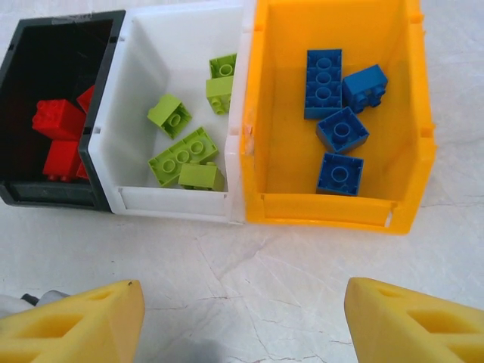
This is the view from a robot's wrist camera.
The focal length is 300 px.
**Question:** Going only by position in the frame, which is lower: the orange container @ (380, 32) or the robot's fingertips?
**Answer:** the robot's fingertips

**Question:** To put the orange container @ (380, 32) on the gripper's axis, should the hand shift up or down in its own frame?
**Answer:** up

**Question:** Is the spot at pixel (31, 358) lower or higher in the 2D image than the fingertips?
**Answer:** lower

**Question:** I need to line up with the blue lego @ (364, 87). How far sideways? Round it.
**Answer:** 10 cm right

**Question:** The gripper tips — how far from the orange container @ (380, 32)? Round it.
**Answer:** approx. 25 cm

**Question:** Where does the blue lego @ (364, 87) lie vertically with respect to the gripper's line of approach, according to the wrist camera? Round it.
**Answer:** 3 cm up

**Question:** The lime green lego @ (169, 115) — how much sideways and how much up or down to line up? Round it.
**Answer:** 7 cm left, then 1 cm up

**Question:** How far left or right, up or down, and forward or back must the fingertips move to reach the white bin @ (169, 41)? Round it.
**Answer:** 7 cm left, then 7 cm up, then 25 cm forward

